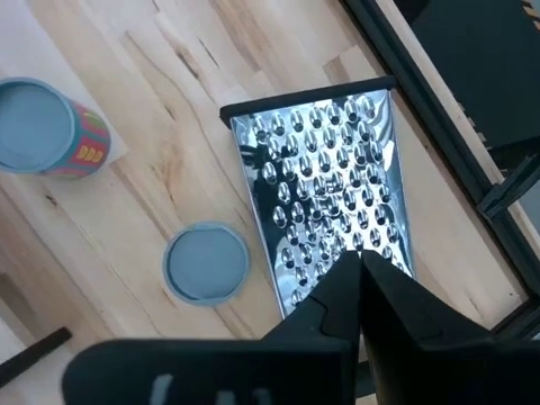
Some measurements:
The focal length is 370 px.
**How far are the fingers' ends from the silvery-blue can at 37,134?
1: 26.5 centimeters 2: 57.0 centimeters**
1

